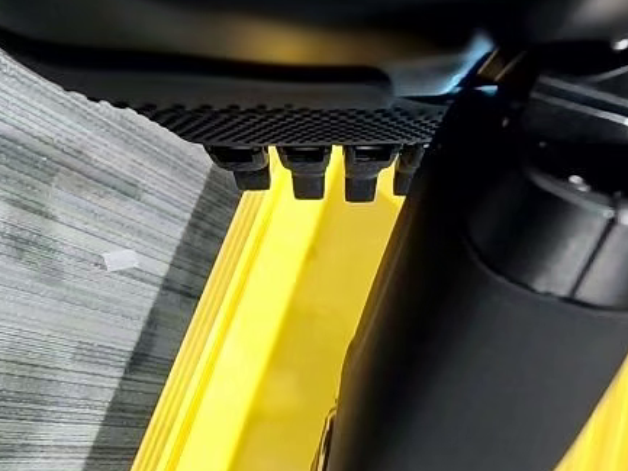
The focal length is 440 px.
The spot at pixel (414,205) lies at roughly 6 cm from the camera.
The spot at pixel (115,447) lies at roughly 67 cm from the camera.
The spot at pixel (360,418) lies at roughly 7 cm from the camera.
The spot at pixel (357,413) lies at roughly 7 cm from the camera.
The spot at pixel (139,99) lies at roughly 7 cm from the camera.
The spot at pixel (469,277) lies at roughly 5 cm from the camera.
